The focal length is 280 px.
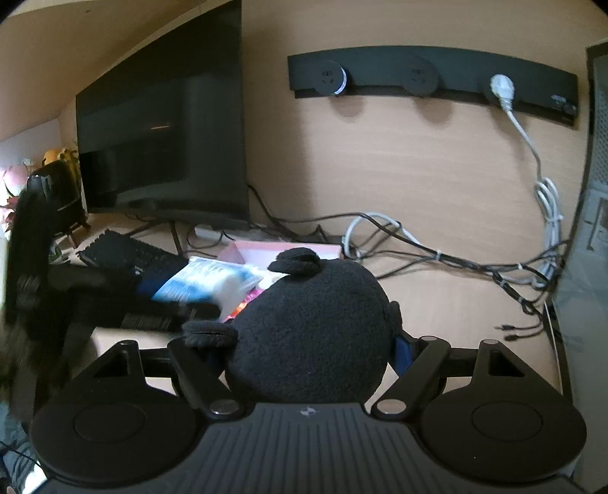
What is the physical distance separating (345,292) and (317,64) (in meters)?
0.446

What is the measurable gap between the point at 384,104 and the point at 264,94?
9.43 inches

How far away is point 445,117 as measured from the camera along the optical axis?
369 millimetres

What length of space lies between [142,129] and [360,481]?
2.236 feet

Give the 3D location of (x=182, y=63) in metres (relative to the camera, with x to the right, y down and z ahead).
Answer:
(-0.234, -0.363, 0.399)

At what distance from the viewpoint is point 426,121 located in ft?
1.272

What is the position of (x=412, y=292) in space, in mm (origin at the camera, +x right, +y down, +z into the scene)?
(171, 57, 440)

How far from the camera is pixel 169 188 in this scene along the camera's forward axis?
53.1 centimetres

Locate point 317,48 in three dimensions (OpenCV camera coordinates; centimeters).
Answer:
(1.5, -36.6, 39.6)

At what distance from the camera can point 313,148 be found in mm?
507

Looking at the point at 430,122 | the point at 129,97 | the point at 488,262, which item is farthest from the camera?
the point at 129,97

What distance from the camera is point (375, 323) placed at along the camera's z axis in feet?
0.351

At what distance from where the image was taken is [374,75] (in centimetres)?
37.3

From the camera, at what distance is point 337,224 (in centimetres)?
55.6

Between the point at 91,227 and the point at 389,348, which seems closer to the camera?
the point at 389,348

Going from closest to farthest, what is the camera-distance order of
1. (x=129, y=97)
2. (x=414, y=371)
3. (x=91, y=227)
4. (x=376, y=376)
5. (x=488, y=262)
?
(x=414, y=371)
(x=376, y=376)
(x=488, y=262)
(x=129, y=97)
(x=91, y=227)

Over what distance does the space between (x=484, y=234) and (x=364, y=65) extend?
13.66 inches

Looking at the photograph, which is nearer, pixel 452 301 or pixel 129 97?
pixel 452 301

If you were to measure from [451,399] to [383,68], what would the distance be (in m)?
0.457

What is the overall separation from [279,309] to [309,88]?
45.8cm

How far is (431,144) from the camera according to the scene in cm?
40.4

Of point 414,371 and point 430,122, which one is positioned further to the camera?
point 430,122

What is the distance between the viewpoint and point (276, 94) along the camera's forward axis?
483 millimetres
